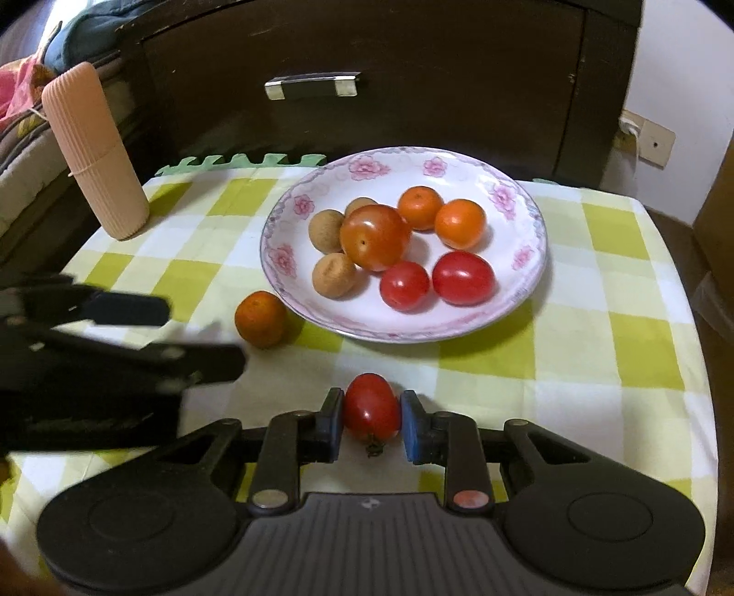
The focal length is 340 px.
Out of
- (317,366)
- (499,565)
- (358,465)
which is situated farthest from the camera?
(317,366)

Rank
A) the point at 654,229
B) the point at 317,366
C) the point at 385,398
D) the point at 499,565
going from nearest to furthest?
the point at 499,565
the point at 385,398
the point at 317,366
the point at 654,229

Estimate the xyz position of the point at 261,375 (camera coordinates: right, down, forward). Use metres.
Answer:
(-0.063, 0.032, 0.191)

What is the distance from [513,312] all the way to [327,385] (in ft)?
0.391

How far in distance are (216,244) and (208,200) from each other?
0.248 ft

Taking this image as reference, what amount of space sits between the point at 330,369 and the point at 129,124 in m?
0.446

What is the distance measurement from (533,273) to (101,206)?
0.362 meters

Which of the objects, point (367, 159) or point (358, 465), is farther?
point (367, 159)

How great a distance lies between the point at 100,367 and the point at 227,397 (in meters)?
0.116

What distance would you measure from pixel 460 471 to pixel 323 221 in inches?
7.23

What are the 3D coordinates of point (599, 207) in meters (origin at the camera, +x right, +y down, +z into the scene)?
(0.201, -0.098, 0.237)

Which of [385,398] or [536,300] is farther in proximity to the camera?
[536,300]

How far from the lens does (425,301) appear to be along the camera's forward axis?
0.198 meters

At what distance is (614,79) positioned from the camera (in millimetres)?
167

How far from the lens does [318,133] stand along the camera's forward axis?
305 millimetres

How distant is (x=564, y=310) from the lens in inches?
7.64

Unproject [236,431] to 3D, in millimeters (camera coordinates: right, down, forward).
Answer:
(-36, 30, 85)

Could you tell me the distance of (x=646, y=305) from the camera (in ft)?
0.605

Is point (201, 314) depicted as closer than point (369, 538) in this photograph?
No

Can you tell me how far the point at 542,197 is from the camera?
25.1 cm

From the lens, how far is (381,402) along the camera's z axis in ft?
0.438

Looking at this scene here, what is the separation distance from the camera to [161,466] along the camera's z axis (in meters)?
0.061

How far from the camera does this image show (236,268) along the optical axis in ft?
0.796
